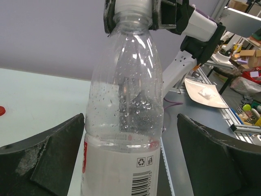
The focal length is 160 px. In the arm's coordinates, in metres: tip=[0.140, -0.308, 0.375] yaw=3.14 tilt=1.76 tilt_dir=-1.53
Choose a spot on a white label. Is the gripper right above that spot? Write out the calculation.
White label: at (118, 171)
Where the gripper would land: (130, 118)
Offset right in the picture ≈ -0.008 m
Offset up in the picture ≈ -0.052 m
Picture right, in the arm's axes = (cos(yaw), sin(yaw)) = (cos(3.14), sin(3.14)) = (-1.000, 0.002)
Picture up, in the arm's axes = (-sin(yaw), cos(yaw)) = (-0.002, -1.000)
Move = offset right × picture right + offset up × picture up = -0.008 × (-1.000, 0.002) + (-0.052) × (-0.002, -1.000) = (0.008, 0.052) m
Target = tip + move = (0.140, -0.308) + (0.008, 0.052) = (0.148, -0.256) m
Length of the move = √(0.008² + 0.052²) = 0.053 m
Lined up (within 0.02 m)? 0.053 ≥ 0.02, so no
